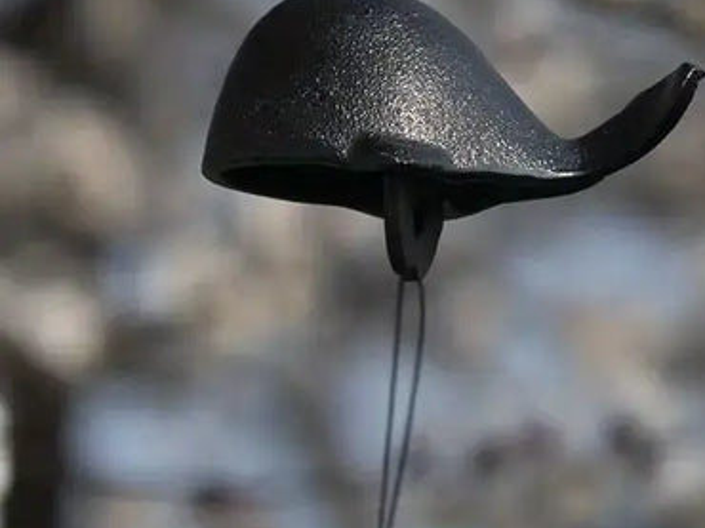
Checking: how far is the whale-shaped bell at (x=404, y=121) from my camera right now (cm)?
~36.7 centimetres

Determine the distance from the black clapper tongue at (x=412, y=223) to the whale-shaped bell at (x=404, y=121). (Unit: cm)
~2.2 centimetres

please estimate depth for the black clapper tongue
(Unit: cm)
~38.1 centimetres

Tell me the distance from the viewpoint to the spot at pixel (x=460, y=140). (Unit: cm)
~37.0 centimetres

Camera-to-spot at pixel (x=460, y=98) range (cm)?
~37.6 centimetres

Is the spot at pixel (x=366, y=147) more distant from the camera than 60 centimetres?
no

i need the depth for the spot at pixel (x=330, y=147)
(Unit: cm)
~36.5 centimetres

